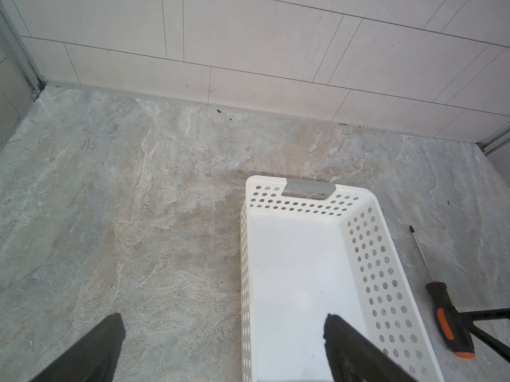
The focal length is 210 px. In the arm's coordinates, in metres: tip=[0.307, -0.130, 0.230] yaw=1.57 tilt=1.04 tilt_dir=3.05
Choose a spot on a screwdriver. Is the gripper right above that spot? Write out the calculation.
Screwdriver: at (456, 336)
Where the gripper would land: (201, 331)
Offset right in the picture ~ 0.369 m
Offset up in the picture ~ -0.006 m
Picture right, in the arm's axes = (cos(yaw), sin(yaw)) = (cos(1.57), sin(1.57)) = (0.001, 1.000)
Picture up, in the arm's axes = (-sin(yaw), cos(yaw)) = (-1.000, 0.001)
Move = offset right * picture right + offset up * picture up = 0.369 * (0.001, 1.000) + (-0.006) * (-1.000, 0.001) = (0.006, 0.369) m
Goal = tip + move = (0.307, -0.130) + (0.006, 0.369) = (0.313, 0.239) m
Length of the move = sqrt(0.006**2 + 0.369**2) = 0.369 m
Lined up (within 0.02 m)? 0.369 >= 0.02, so no
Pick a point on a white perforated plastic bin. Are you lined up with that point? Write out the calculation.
White perforated plastic bin: at (320, 263)
Where the gripper would land: (201, 331)
Offset right in the picture ~ 0.187 m
Offset up in the picture ~ 0.089 m
Picture right, in the arm's axes = (cos(yaw), sin(yaw)) = (cos(1.57), sin(1.57)) = (0.001, 1.000)
Picture up, in the arm's axes = (-sin(yaw), cos(yaw)) = (-1.000, 0.001)
Move = offset right * picture right + offset up * picture up = 0.187 * (0.001, 1.000) + 0.089 * (-1.000, 0.001) = (-0.089, 0.187) m
Goal = tip + move = (0.307, -0.130) + (-0.089, 0.187) = (0.218, 0.057) m
Length of the move = sqrt((-0.089)**2 + 0.187**2) = 0.207 m
Lined up (within 0.02 m)? 0.207 >= 0.02, so no
